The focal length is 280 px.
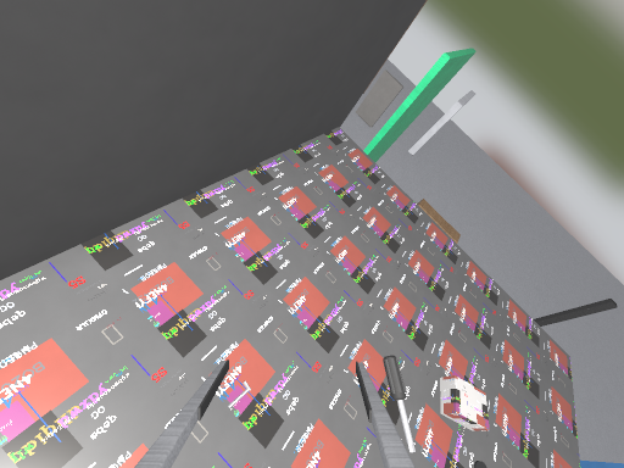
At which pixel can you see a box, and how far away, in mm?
(463, 404), 480 mm

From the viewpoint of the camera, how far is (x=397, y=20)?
566 mm

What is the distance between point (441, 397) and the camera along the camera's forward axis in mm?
504

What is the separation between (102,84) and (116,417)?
12.94 inches

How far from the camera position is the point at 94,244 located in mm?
374

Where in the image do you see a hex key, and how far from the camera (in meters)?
(240, 395), 0.360 meters

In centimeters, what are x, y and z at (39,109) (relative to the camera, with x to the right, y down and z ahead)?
(-20.5, -9.4, 21.1)

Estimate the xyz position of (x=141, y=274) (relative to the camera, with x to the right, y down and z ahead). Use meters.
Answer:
(-0.232, 0.056, 0.382)

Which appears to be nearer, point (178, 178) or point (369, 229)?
point (178, 178)

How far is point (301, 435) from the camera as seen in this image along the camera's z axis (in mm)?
372

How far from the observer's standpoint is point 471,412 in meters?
0.478

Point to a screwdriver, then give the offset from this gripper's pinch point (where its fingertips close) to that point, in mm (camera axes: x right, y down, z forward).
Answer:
[397, 394], offset (147, 194, 315)

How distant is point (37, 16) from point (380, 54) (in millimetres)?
634

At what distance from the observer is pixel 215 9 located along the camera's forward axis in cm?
25.4

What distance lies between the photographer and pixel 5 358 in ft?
0.930

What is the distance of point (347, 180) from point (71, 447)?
0.651 m

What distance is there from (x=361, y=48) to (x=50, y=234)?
575mm

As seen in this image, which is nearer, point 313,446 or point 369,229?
point 313,446

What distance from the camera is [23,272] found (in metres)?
0.325

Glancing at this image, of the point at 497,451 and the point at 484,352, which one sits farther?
the point at 484,352
